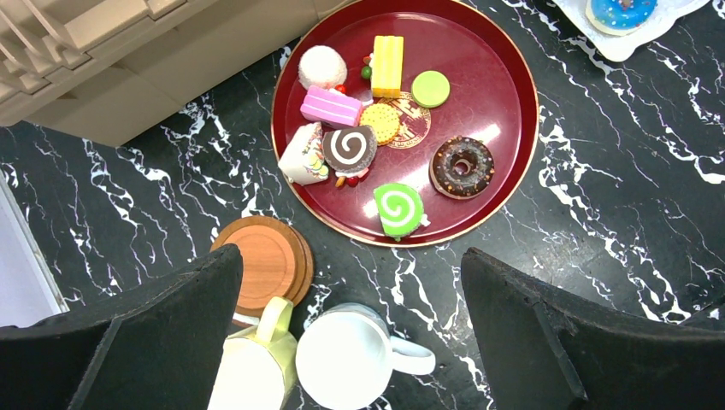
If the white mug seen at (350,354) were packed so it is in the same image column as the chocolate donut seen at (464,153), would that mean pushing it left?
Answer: no
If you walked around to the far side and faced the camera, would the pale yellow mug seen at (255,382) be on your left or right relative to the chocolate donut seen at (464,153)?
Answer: right
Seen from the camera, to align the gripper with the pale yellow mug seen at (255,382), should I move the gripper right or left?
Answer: left
